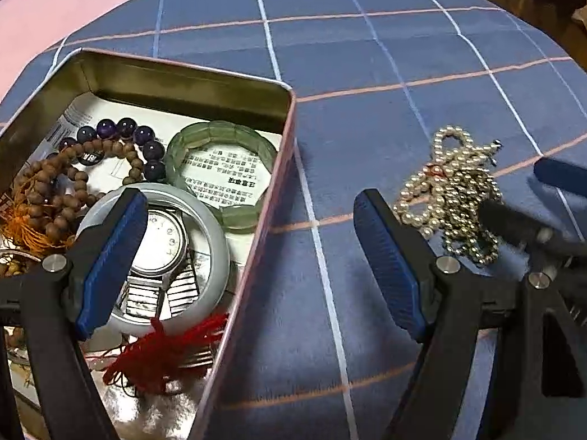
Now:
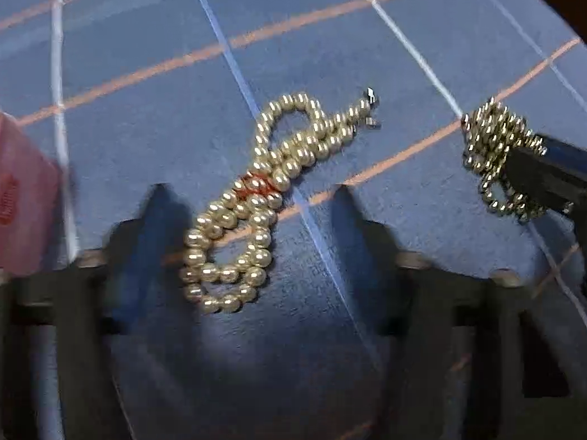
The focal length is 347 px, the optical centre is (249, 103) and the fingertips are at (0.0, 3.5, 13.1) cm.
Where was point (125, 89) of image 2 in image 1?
[337, 98]
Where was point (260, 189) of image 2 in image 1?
[439, 173]
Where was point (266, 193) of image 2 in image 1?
[442, 176]
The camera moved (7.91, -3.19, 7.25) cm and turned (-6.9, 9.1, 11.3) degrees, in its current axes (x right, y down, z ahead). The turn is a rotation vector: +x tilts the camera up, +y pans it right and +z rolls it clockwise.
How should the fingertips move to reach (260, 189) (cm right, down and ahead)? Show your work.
Same point in image 1: (439, 173)
Lens distortion: too large to triangulate
Depth ~ 12.4 cm
Right of the camera = (x - centre x) * depth / focal length = (260 - 249) * 12.4 / 347 = 0.4 cm
Down from the camera = (y - centre y) * depth / focal length = (189 - 103) * 12.4 / 347 = 3.1 cm
From the fingertips = (right, down, depth) - fingertips = (0.4, 3.1, 12.4) - (0.0, 3.5, 13.1) = (0.4, -0.4, -0.7) cm
Would the fingertips close on that exact spot? yes
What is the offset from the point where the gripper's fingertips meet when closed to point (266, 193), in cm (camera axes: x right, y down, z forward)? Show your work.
Same point in image 1: (442, 176)
Lens distortion: too large to triangulate
Depth ~ 12.5 cm
Right of the camera = (x - centre x) * depth / focal length = (266 - 249) * 12.5 / 347 = 0.6 cm
Down from the camera = (y - centre y) * depth / focal length = (193 - 103) * 12.5 / 347 = 3.2 cm
From the fingertips = (right, down, depth) - fingertips = (0.6, 3.2, 12.5) - (0.0, 3.5, 13.1) = (0.6, -0.3, -0.6) cm
Would the fingertips close on that exact spot? yes
